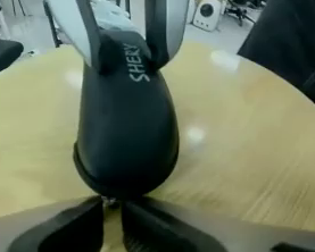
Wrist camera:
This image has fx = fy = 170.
So how far away from us is the case at x=124, y=123 in this picture? Answer in a sentence.
I'd estimate 0.090 metres.
Please identify which of point x=254, y=131 and point x=238, y=58 is nearest the camera. Tell me briefly.
Point x=254, y=131.
Which is more close to camera, point x=56, y=201 or point x=59, y=152? Tell me briefly.
Closer: point x=56, y=201
how much further back is point x=35, y=25 compared to point x=201, y=106
Tell me briefly.
Something like 1.468 metres.
How far from the camera would you say point x=91, y=43 is? Tell me briefly.
Around 0.089 metres.
